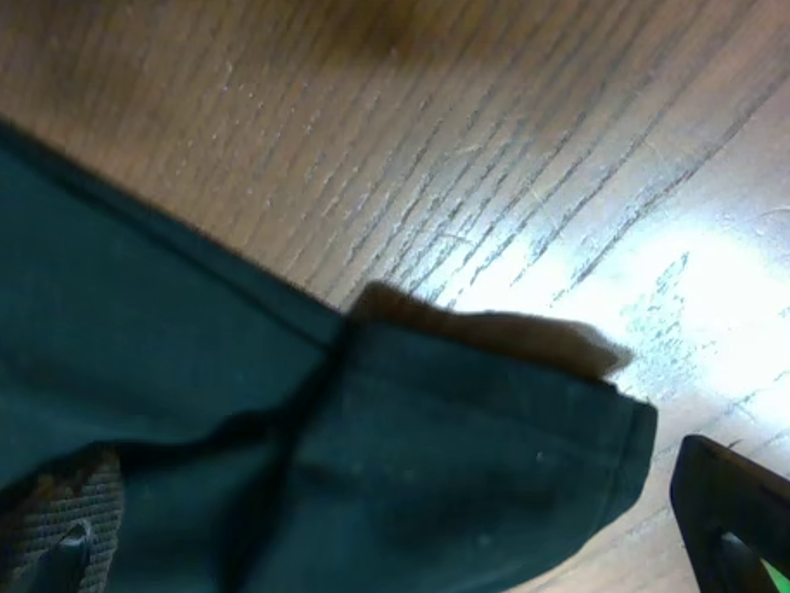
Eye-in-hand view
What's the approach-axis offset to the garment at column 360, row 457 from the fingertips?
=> Approximately 63 mm.
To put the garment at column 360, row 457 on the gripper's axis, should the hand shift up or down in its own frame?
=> Down.
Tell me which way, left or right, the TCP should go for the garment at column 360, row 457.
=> Left!
